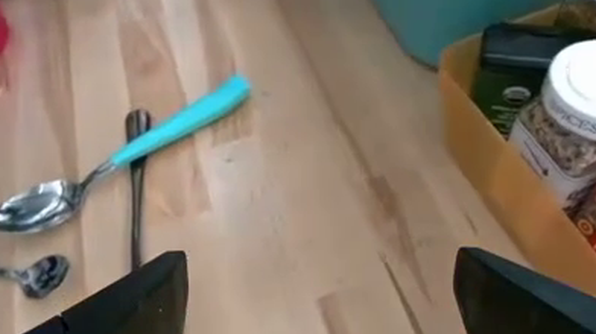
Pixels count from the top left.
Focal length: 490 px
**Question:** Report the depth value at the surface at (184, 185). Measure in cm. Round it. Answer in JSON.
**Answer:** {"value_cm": 33}

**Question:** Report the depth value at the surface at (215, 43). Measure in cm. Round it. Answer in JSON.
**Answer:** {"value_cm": 41}

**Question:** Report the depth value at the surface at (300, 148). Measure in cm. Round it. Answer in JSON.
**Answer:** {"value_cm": 34}

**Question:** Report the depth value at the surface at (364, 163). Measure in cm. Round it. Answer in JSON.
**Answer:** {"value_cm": 32}

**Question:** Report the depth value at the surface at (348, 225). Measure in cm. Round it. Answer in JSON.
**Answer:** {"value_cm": 30}

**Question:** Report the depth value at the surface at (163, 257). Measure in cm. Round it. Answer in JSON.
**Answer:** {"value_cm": 10}

